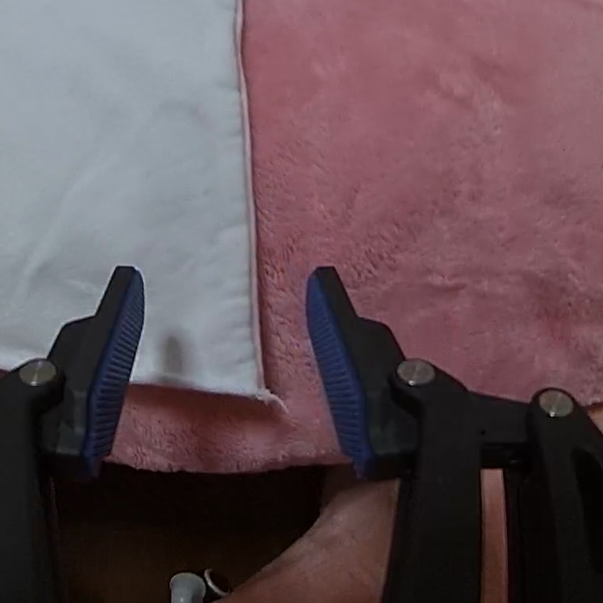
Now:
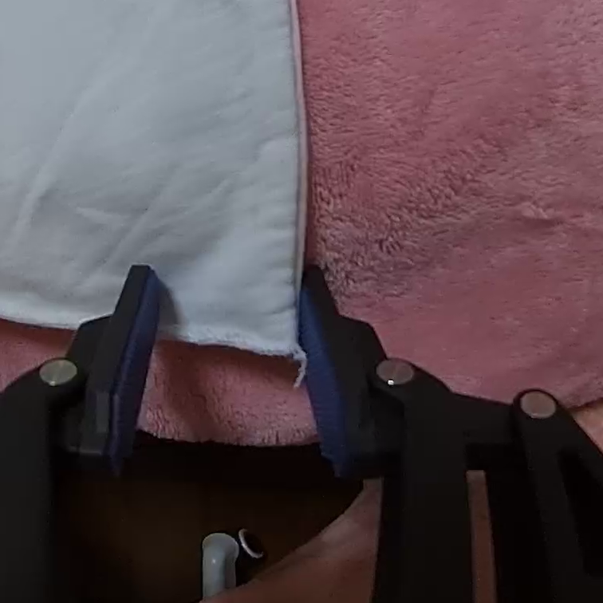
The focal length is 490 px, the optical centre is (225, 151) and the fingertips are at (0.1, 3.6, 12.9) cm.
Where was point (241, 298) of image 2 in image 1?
[209, 352]
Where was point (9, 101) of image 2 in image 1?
[7, 185]
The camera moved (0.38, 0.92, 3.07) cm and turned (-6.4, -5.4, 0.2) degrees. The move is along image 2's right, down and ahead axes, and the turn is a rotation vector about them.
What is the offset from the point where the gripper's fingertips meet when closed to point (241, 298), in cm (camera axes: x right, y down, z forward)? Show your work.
Match in image 1: (209, 352)
Lens distortion: too large to triangulate
Depth by eye ≈ 10.5 cm
Right of the camera ≈ 0.4 cm
Down from the camera ≈ 3.3 cm
Offset = (right, down, depth) − fingertips = (0.4, 3.3, 10.5) − (0.1, 3.6, 12.9) = (0.3, -0.3, -2.4) cm
Would closing now pinch that exact spot? yes
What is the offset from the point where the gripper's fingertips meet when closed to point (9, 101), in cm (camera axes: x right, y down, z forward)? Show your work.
Match in image 1: (7, 185)
Lens distortion: significant, but it mostly cancels in the depth
Without the rotation = (7, 185) rotated by (6.4, 5.4, -0.2) degrees = (61, 131)
Disparity in x = 61 − 9 = 52 px
Pixels from centre = 61 − 225 = -164 px
Depth = (focal length × move right − pixels from centre × move ahead) ÷ disparity = (490 × 0.38 − (-164) × 3.07) ÷ 52 = (186.2 − (-503.48)) ÷ 52 = 689.68 ÷ 52 = 13.3 cm
Right of the camera ≈ -6.3 cm
Down from the camera ≈ -1.4 cm
Offset = (right, down, depth) − fingertips = (-6.3, -1.4, 13.3) − (0.1, 3.6, 12.9) = (-6.4, -5.0, 0.4) cm
Would closing now pinch that exact spot? no
